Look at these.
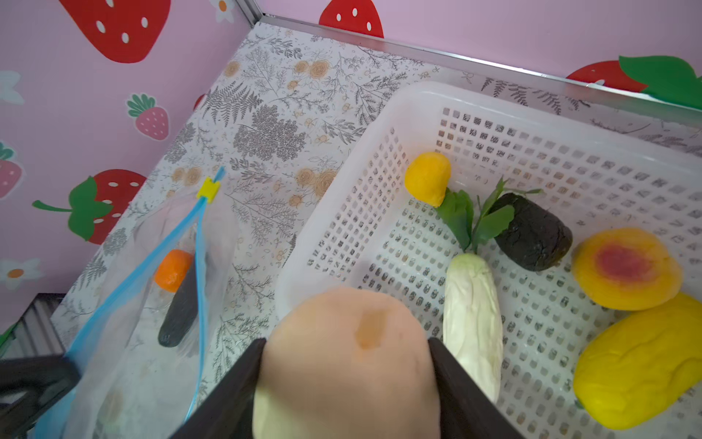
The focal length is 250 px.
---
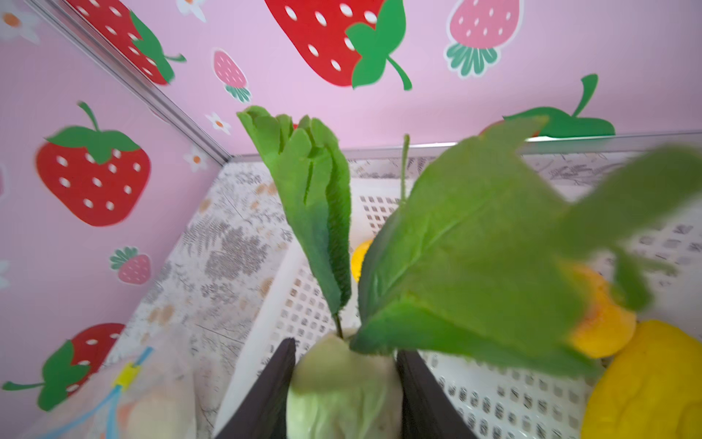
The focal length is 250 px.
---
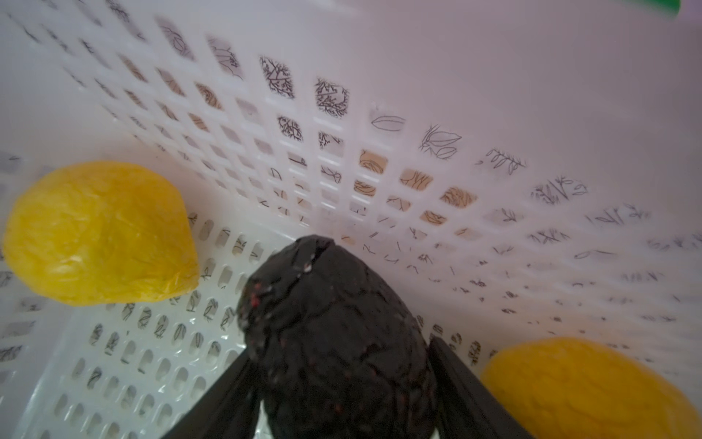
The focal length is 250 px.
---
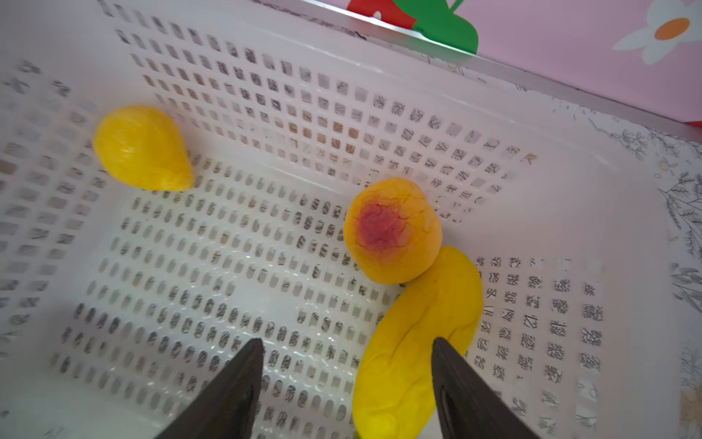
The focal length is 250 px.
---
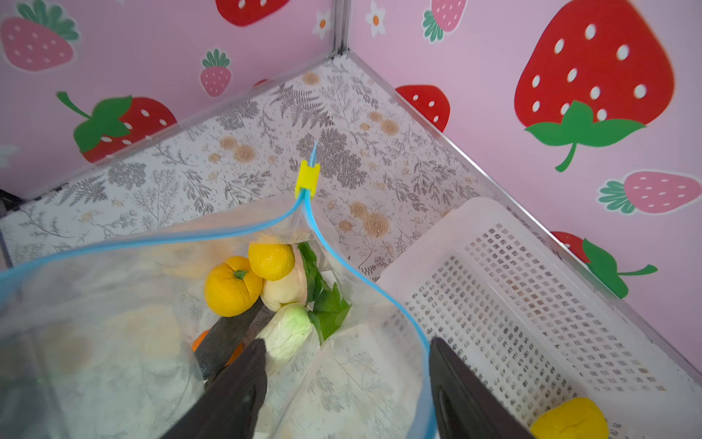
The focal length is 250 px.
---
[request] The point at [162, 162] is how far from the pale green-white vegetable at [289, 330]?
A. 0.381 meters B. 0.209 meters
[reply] A
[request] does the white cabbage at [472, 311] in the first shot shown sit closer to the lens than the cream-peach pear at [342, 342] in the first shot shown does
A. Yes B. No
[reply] B
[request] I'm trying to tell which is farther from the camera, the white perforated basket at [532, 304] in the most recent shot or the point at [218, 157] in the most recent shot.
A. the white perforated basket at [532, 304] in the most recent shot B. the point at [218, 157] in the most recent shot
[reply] B
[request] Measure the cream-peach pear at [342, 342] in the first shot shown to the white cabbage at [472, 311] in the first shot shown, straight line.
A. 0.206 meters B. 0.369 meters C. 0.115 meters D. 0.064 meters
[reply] A
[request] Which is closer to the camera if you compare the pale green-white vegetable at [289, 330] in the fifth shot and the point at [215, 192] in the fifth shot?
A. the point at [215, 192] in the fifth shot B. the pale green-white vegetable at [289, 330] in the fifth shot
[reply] B
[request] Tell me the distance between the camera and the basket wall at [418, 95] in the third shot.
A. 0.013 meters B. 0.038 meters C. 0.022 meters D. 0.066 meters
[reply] B
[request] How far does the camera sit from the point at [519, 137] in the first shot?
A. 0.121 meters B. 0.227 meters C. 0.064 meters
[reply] B
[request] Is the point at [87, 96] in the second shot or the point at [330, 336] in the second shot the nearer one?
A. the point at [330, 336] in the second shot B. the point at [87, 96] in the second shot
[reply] A
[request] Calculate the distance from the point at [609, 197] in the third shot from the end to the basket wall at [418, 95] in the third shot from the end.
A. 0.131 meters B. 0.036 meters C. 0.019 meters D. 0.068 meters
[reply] B
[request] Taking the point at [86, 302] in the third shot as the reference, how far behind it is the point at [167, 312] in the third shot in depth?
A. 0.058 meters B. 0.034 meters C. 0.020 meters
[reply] B
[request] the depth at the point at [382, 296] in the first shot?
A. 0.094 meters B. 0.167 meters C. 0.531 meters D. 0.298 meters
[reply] A
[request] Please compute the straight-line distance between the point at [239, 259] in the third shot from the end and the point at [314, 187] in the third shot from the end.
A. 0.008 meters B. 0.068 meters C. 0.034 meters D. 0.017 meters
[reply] B
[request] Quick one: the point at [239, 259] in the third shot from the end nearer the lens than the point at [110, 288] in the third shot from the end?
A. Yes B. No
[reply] B
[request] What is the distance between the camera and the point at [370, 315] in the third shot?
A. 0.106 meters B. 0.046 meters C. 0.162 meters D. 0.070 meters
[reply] D
